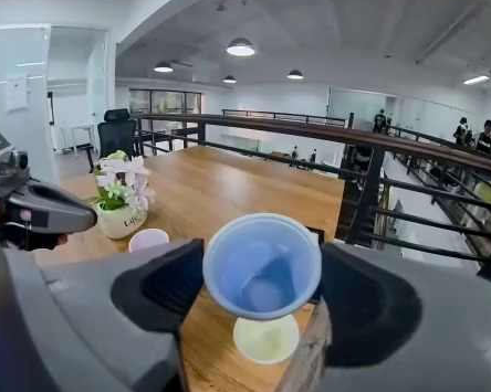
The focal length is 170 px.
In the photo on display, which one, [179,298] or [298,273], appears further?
[298,273]

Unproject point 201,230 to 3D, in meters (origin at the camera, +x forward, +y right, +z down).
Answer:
(0.439, -0.113, 0.091)

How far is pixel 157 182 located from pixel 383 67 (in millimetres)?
6246

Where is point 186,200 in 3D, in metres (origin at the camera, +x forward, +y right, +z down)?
(0.557, -0.198, 0.018)

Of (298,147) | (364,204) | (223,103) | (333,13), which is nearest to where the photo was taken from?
(364,204)

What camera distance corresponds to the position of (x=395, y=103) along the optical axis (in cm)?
358.2

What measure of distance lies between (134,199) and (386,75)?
20.806ft

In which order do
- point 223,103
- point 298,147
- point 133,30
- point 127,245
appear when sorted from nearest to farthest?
point 127,245, point 133,30, point 298,147, point 223,103

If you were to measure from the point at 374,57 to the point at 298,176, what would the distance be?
5714mm

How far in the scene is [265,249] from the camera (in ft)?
0.378

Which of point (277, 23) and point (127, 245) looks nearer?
point (127, 245)

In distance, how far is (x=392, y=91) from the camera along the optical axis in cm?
335.5

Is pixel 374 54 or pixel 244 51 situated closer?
pixel 244 51

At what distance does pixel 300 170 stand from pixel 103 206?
79.9 cm

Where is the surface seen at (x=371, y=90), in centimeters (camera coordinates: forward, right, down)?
(372.9, 395.6, -316.2)

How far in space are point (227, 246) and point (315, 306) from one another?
26.8 centimetres

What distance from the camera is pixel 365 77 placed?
11.787ft

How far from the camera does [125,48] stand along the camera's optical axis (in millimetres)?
1836

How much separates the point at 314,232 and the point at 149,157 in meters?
0.942

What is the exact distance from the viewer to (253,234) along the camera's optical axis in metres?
0.116

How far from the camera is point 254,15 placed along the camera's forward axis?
2.439 meters

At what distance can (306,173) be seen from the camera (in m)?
0.795

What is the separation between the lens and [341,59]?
357.5 centimetres
